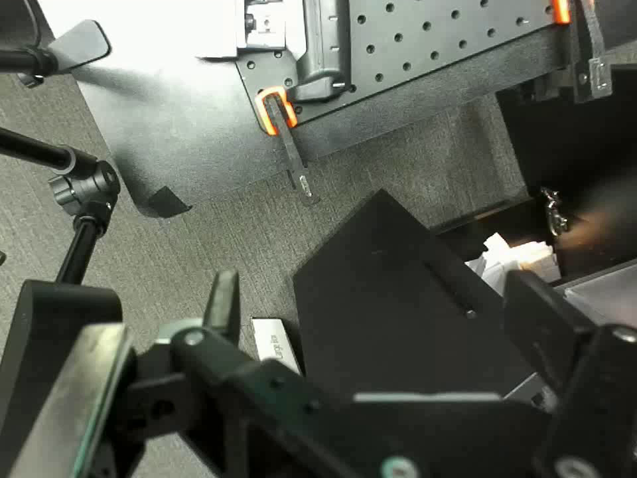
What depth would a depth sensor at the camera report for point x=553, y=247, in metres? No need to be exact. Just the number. 1.22
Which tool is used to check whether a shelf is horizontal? A spirit level
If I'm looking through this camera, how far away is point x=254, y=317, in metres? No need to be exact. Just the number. 1.38
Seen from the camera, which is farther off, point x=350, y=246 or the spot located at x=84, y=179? point x=350, y=246
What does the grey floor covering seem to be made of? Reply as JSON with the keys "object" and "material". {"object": "floor covering", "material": "carpet fabric"}
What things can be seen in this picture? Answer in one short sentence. There is a table edge, a black plate with holes, orange clamps, black jointed arms, a grey carpet, dark panels and some crumpled white material.
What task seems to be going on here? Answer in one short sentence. No clear task can be made out, as the gripper is just over the floor beside a table and isn't plainly holding anything.
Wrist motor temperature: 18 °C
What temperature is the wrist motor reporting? 18 °C
